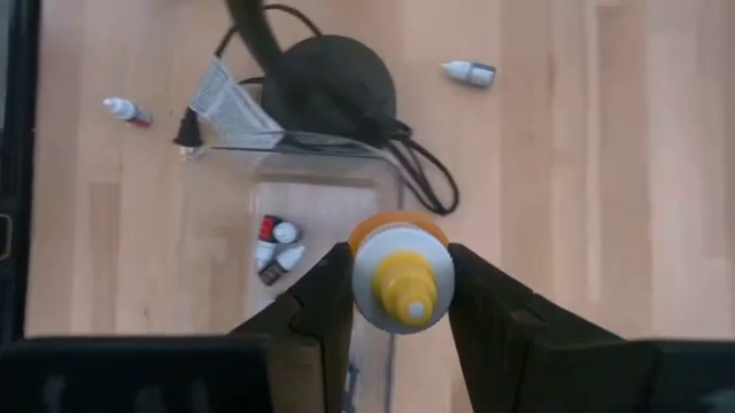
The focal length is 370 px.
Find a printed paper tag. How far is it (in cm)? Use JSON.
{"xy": [223, 103], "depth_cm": 32.8}
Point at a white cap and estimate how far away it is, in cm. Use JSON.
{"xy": [289, 257], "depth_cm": 34.8}
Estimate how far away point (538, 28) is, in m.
0.364
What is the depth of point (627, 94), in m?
0.357
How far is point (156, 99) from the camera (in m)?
0.377
